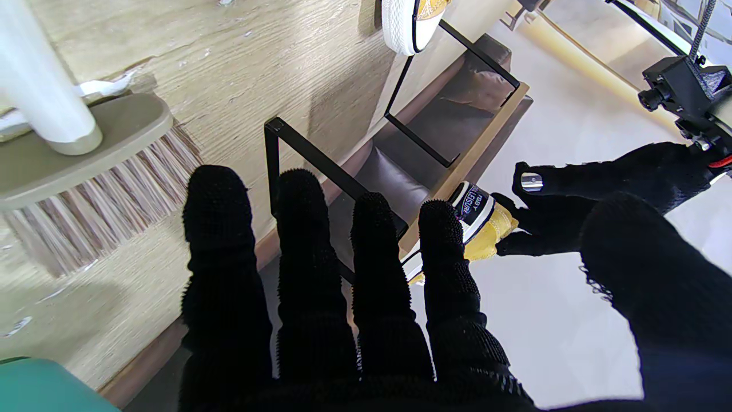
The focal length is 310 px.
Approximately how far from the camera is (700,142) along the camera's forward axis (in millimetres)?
217

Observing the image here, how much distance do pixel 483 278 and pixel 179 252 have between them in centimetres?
43.6

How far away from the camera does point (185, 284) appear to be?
367 millimetres

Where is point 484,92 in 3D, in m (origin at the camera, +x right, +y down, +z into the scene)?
(0.252, -0.252, 0.714)

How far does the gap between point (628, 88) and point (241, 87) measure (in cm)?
96.3

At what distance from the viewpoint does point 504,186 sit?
0.615m

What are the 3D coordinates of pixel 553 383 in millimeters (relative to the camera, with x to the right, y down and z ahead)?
(269, 269, 463)

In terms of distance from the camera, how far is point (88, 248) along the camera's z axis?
166mm

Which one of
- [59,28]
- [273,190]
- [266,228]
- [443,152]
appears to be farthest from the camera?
[443,152]

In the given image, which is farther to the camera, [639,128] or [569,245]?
[639,128]

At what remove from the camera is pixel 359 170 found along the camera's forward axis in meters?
0.583

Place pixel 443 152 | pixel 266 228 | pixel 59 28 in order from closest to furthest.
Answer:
1. pixel 59 28
2. pixel 266 228
3. pixel 443 152

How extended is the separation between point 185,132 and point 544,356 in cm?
55.0

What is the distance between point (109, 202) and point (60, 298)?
0.111 meters

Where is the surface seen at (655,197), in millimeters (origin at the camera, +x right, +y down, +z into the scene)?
(207, -4, 227)

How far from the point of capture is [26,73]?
100 mm

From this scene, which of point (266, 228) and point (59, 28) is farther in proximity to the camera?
point (266, 228)

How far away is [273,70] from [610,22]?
1.074 m

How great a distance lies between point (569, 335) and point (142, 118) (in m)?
0.601

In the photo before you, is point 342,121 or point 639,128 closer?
point 342,121

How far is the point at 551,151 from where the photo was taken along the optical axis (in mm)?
662

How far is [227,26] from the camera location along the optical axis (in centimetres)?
17.5

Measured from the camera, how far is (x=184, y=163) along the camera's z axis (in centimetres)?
19.1
